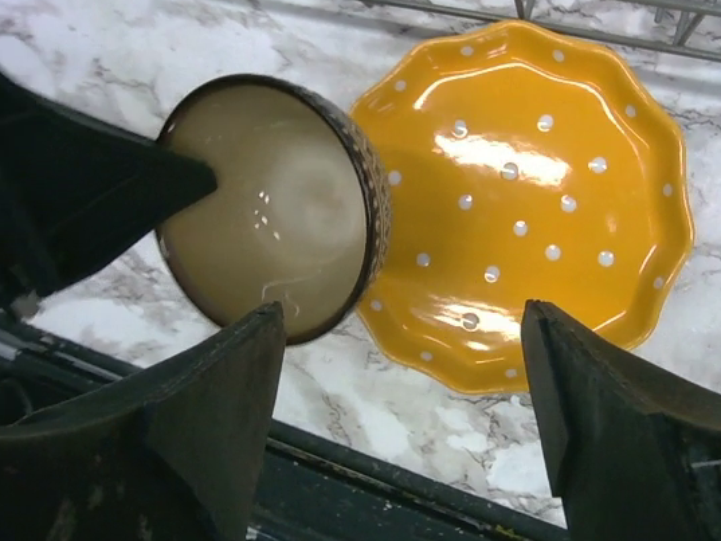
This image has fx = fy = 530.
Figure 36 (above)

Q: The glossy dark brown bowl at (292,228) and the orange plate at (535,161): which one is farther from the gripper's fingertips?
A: orange plate
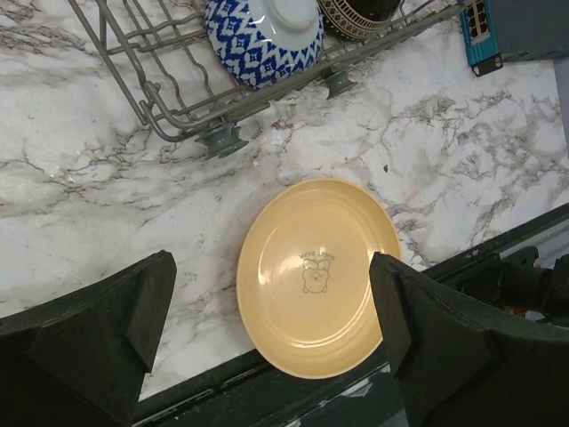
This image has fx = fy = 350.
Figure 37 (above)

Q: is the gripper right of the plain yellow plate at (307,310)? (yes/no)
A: no
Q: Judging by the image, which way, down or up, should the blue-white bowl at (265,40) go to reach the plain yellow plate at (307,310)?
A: down
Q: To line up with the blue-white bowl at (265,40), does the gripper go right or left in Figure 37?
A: left
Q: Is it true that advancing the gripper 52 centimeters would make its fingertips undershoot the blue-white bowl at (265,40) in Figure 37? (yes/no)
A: no
